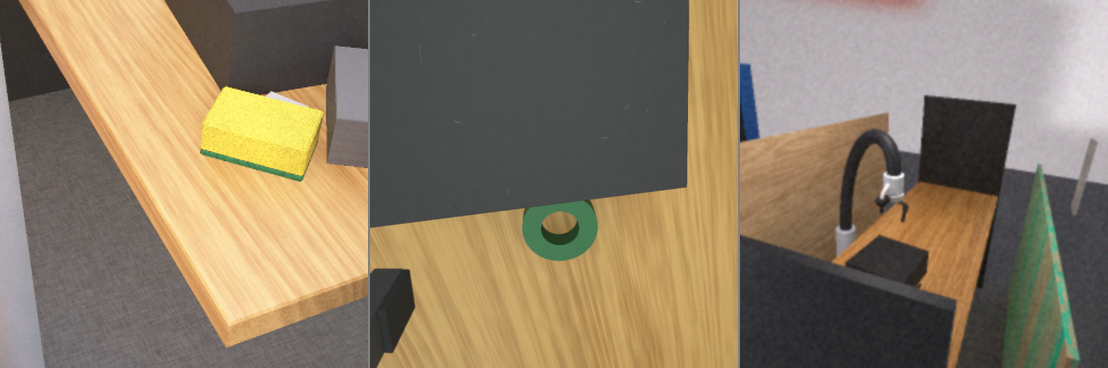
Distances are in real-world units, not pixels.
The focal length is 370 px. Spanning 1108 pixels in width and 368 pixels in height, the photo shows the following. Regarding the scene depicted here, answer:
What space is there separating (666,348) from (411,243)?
0.279 metres

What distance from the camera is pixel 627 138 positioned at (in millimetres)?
198

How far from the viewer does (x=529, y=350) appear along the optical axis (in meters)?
0.382

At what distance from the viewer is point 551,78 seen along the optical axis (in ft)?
0.608

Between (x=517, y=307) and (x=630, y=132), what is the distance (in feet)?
0.767

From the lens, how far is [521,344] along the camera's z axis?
1.243 ft

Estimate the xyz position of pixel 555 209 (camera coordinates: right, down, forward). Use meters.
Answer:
(0.002, 0.021, 0.301)

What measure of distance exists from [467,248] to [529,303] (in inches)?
3.27

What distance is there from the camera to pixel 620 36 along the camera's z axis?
0.586ft

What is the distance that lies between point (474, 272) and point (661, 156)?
0.217m

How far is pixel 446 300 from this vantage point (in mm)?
355

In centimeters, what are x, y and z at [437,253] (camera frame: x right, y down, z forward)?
(-10.6, 6.3, 33.5)

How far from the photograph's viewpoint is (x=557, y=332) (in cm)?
37.5

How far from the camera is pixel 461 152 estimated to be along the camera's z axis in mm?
198

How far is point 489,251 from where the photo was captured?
33.6cm

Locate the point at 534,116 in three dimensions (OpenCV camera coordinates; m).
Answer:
(-0.010, -0.035, 0.192)

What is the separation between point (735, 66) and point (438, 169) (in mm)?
232
